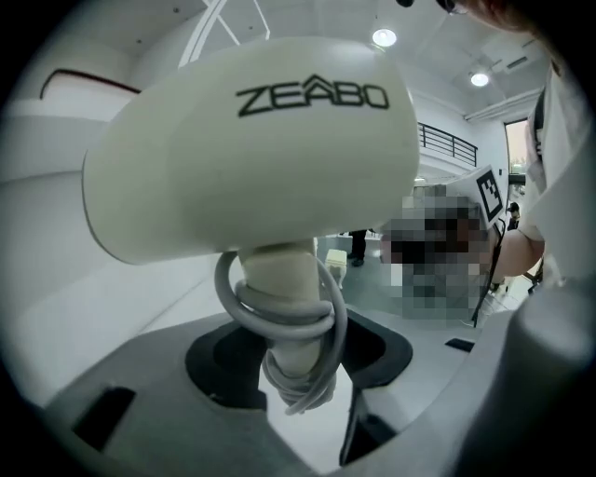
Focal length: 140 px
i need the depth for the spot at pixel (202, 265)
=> 50.7 cm.
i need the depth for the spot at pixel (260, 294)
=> 6.2 cm.
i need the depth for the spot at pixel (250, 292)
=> 6.2 cm.
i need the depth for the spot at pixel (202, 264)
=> 50.6 cm.
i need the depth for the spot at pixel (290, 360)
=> 7.1 cm.
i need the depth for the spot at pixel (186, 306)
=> 40.7 cm.
